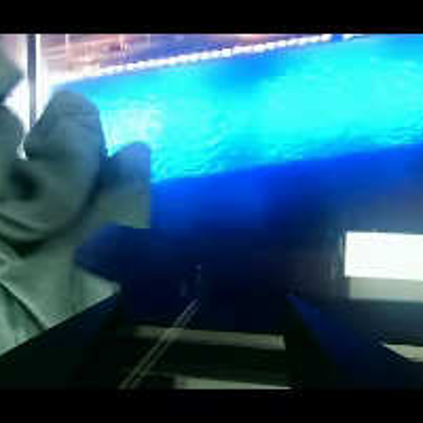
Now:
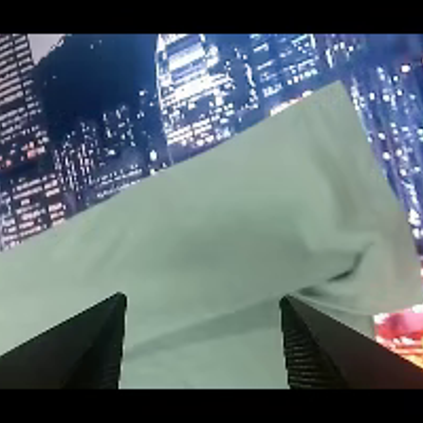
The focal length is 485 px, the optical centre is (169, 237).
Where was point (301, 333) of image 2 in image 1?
on the gripper
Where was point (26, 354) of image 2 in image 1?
on the gripper
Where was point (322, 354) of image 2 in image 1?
on the gripper
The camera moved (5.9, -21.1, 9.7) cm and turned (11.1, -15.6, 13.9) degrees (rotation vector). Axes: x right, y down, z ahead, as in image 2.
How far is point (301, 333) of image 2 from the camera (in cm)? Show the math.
In image 1: it moves with the camera, so can't triangulate
Depth by eye: about 14.9 cm
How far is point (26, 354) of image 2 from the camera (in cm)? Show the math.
In image 1: it moves with the camera, so can't triangulate
Depth by eye: about 11.6 cm
